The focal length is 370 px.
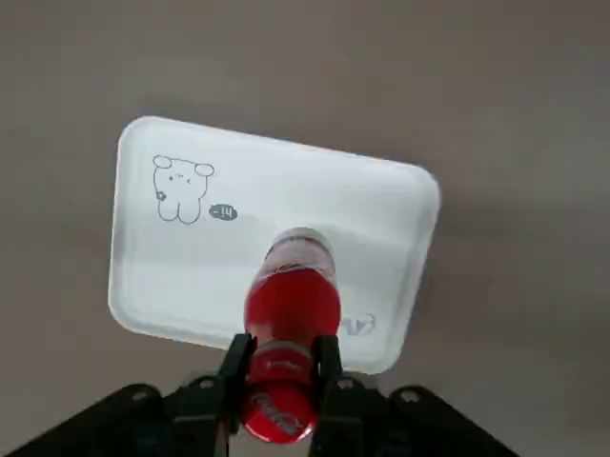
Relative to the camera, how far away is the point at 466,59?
0.328 metres

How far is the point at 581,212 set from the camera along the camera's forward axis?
35.5cm

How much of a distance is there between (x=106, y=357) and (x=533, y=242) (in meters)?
0.464

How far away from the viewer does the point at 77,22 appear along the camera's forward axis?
32.8cm

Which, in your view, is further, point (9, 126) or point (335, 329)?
point (9, 126)

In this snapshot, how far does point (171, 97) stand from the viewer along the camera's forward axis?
0.341 m

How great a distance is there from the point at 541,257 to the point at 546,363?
0.392 ft

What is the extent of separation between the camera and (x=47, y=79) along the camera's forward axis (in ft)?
1.115

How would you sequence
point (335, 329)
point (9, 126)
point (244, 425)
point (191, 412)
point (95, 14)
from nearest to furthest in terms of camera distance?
point (191, 412) < point (244, 425) < point (335, 329) < point (95, 14) < point (9, 126)

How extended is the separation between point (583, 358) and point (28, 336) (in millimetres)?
599

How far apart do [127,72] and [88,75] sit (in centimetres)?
3.7

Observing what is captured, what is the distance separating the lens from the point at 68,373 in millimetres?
408

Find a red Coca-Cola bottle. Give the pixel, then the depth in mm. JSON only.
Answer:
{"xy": [291, 314], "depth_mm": 171}

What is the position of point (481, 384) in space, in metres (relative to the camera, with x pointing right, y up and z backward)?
(0.190, -0.164, -0.399)

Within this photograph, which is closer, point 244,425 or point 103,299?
point 244,425

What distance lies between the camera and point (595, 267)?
0.367 m

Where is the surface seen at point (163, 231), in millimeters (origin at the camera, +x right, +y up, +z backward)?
(-143, 2, -368)

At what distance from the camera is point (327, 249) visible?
0.317 metres
